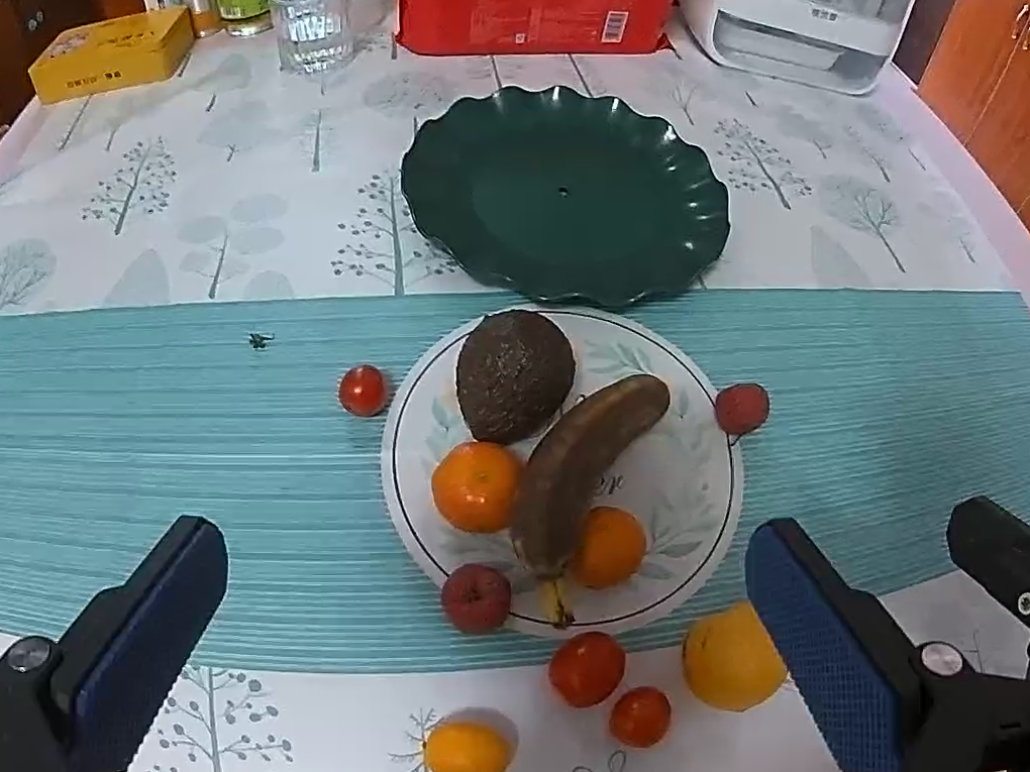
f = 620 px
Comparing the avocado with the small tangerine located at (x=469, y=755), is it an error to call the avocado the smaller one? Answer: Yes
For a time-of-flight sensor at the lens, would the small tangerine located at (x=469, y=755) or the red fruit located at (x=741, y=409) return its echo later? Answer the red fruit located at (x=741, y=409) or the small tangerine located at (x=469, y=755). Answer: The red fruit
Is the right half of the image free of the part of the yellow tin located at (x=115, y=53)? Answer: Yes
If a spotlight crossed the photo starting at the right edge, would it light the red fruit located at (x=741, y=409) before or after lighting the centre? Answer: Before
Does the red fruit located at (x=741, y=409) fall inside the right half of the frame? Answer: Yes
